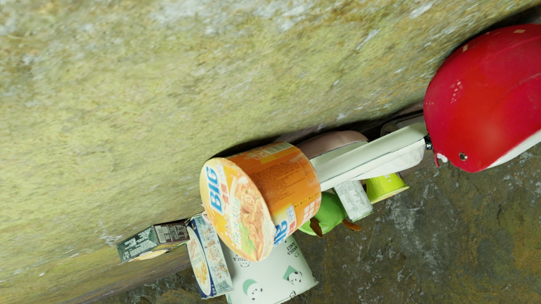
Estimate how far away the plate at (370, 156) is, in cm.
85.3
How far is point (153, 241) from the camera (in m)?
1.032
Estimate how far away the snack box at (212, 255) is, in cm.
115.2
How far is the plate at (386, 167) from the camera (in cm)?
103.2
